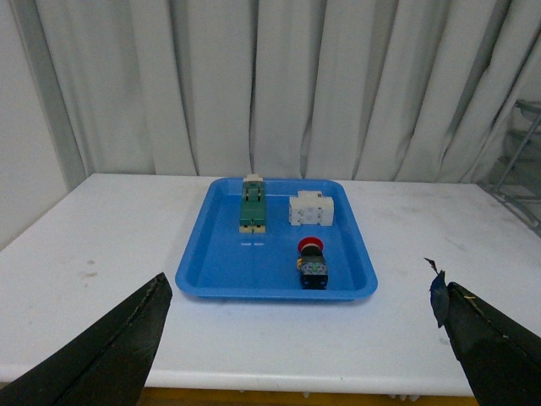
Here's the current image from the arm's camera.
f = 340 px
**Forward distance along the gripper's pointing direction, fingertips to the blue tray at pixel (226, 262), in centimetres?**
32.5 cm

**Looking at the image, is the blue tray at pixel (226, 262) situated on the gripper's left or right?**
left

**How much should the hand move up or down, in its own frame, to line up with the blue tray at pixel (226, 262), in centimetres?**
25.8 cm down

